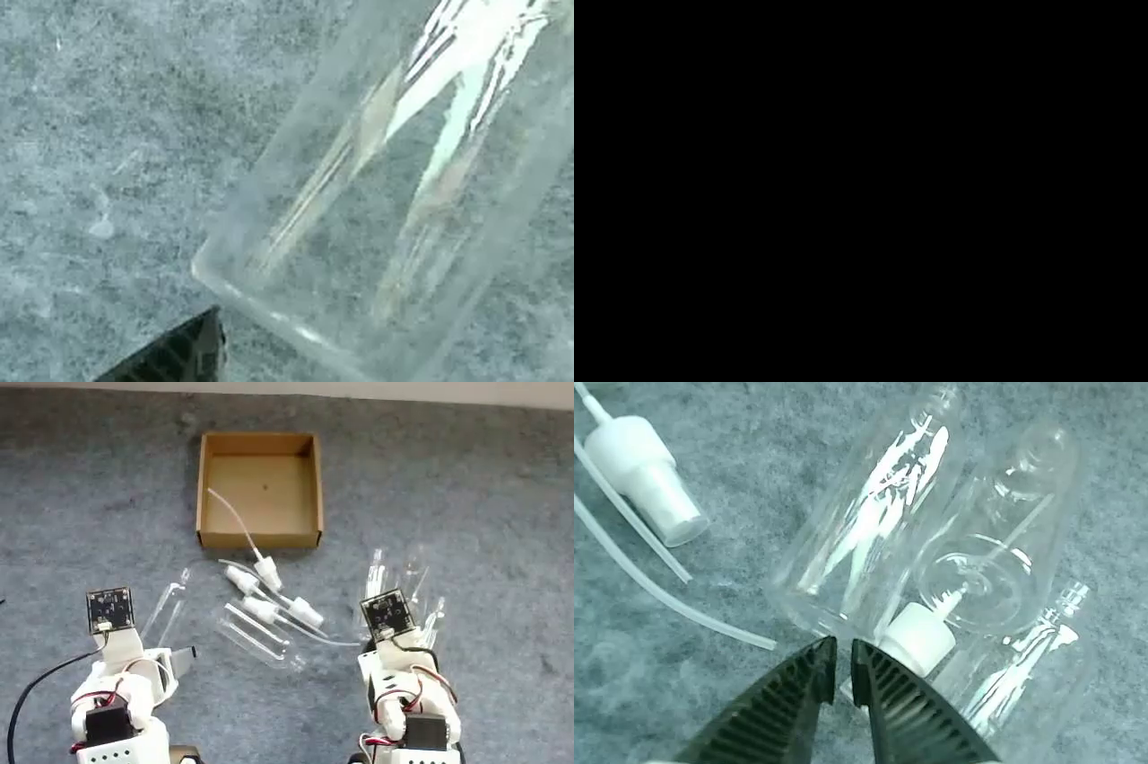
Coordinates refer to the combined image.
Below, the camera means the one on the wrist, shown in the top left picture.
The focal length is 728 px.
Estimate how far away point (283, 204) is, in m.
0.140
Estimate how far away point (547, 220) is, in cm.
13.6
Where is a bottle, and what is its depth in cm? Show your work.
Position in the image: (439, 113)
Opposite edges: (349, 17), (567, 157)
Size in the image = √((567 - 349)² + (157 - 17)²) = 259 px
Real size ≈ 4.9 cm
Distance from the camera = focal length · real size / size in the image = 728 · 4.9 / 259 = 13.8 cm
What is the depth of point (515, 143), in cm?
13.9
